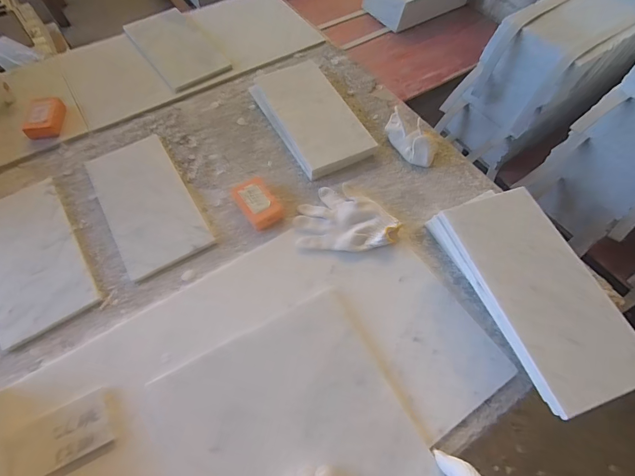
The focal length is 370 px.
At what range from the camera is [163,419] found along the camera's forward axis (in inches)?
20.02

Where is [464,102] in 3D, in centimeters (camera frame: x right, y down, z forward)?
(59.6, -54.8, 149.6)

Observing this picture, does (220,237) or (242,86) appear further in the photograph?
(242,86)

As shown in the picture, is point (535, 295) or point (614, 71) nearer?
point (535, 295)

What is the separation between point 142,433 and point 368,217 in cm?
47.5

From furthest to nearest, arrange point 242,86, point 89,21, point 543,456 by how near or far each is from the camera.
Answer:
point 89,21
point 543,456
point 242,86

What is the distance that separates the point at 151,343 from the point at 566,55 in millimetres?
1428

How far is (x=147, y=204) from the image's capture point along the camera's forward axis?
0.682 m

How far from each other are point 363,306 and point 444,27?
1950mm

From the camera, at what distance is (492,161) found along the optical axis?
1517mm

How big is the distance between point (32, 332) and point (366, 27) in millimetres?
2016

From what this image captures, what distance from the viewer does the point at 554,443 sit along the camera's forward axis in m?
1.224

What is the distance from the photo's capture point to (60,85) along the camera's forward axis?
83.4 cm

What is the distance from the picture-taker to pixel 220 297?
0.609m

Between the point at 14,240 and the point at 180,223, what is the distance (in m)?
0.291

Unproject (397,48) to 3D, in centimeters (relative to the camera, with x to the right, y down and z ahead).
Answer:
(40.5, -96.3, 187.8)

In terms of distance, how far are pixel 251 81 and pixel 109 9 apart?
1.973 meters

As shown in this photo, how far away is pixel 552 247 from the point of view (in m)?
0.530

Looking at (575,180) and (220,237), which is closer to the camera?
(220,237)

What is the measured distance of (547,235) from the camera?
545mm

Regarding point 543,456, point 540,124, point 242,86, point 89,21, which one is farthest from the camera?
point 89,21

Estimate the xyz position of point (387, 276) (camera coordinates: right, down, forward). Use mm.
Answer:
(120, 66, 629)

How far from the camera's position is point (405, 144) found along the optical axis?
0.762 metres
